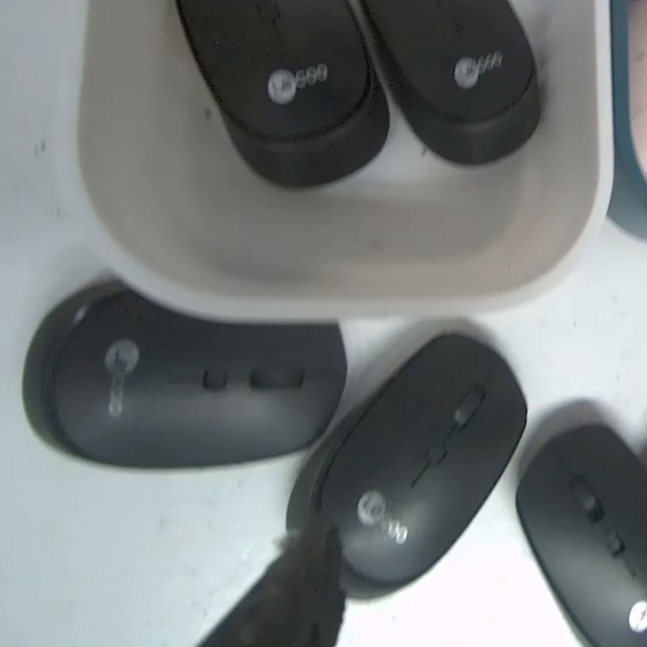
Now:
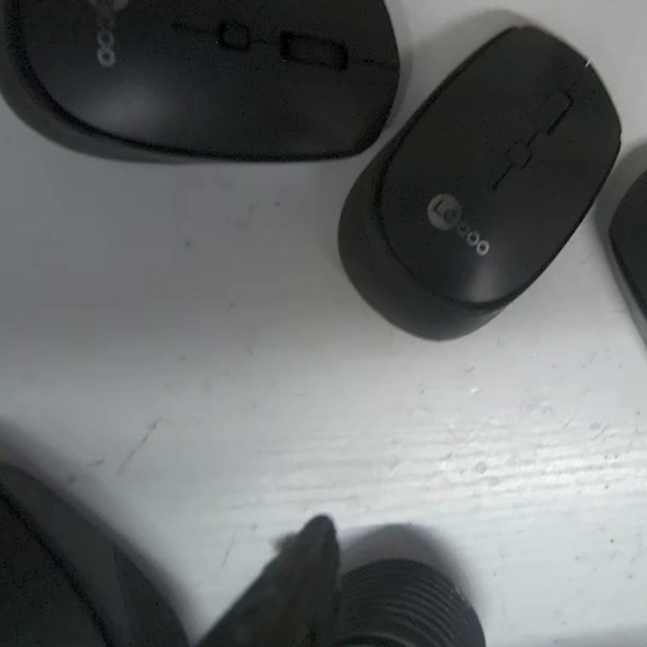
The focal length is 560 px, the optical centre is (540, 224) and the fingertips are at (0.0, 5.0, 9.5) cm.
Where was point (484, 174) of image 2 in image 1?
[406, 473]
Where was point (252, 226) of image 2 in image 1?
[218, 503]
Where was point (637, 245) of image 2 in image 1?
[536, 511]
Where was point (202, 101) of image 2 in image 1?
[184, 430]
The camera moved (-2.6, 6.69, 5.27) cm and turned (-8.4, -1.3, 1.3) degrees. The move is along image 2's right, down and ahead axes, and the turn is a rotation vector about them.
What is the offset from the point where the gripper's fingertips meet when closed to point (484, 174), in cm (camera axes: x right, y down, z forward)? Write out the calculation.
Match in image 1: (406, 473)
Lens distortion: small, but non-square pixels can throw off triangulation
Depth ≈ 16.0 cm
Right of the camera = (x − centre x) × depth ÷ focal length = (484 − 540) × 16.0 ÷ 560 = -1.6 cm
Down from the camera = (y − centre y) × depth ÷ focal length = (174 − 224) × 16.0 ÷ 560 = -1.4 cm
From the fingertips = (right, down, depth) − fingertips = (-1.6, -1.4, 16.0) − (0.0, 5.0, 9.5) = (-1.6, -6.4, 6.5) cm
Would closing now pinch that exact spot? no
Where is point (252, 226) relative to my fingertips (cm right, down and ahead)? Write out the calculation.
Match in image 1: (218, 503)
Lens distortion: small, but non-square pixels can throw off triangulation
Depth ≈ 16.8 cm
Right of the camera = (x − centre x) × depth ÷ focal length = (252 − 540) × 16.8 ÷ 560 = -8.6 cm
Down from the camera = (y − centre y) × depth ÷ focal length = (226 − 224) × 16.8 ÷ 560 = 0.1 cm
From the fingertips = (right, down, depth) − fingertips = (-8.6, 0.1, 16.8) − (0.0, 5.0, 9.5) = (-8.6, -4.9, 7.3) cm
Would closing now pinch that exact spot? no
